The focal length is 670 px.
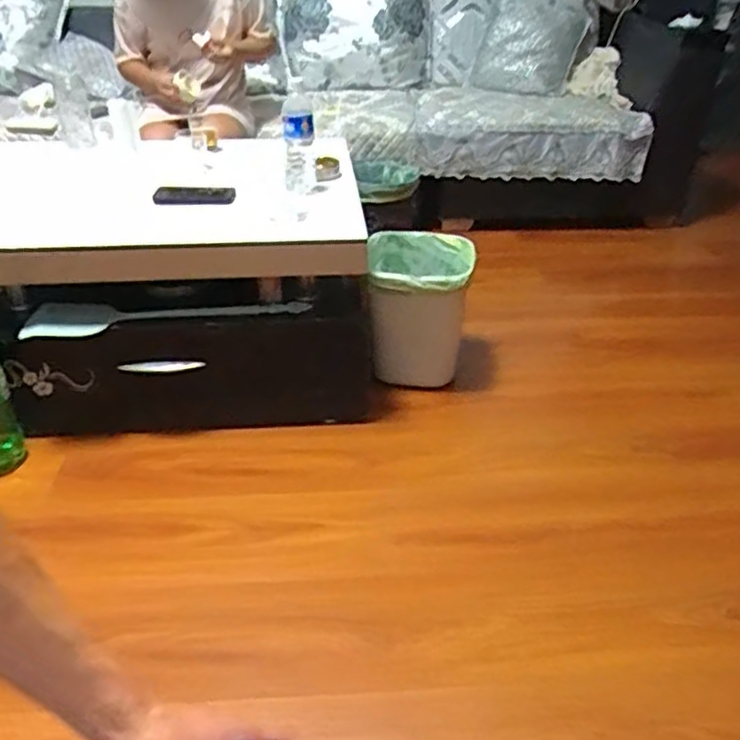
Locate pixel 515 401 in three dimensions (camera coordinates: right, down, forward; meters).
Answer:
(0.330, 0.071, 1.514)

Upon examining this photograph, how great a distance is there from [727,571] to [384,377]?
72.4 cm

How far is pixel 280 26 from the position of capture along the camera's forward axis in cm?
227.1

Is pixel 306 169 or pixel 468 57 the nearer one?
pixel 306 169

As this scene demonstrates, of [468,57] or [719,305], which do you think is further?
[468,57]

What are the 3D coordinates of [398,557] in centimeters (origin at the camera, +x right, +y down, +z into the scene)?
(4.8, 31.5, 112.5)

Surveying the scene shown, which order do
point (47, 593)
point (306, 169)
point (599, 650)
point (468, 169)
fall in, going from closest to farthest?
point (47, 593), point (599, 650), point (306, 169), point (468, 169)

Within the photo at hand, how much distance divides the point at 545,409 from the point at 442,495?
385 mm

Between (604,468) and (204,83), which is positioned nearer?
(604,468)

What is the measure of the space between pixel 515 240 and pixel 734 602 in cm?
134.3

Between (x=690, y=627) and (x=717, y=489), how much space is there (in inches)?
13.33

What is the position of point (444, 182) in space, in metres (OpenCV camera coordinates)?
(0.231, -0.578, 2.062)

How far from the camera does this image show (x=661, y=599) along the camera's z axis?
1044 millimetres

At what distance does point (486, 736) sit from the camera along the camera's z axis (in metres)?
0.861

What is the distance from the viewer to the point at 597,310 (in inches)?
74.26

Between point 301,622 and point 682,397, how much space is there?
1.007 metres

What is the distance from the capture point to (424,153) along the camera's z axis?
210.0 centimetres

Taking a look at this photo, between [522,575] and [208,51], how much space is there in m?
1.493

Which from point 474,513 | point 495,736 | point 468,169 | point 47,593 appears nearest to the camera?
point 47,593

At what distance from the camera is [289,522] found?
1.182 m

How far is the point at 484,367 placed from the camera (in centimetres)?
158.7

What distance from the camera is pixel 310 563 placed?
43.62 inches

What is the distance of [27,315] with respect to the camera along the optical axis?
4.124 ft
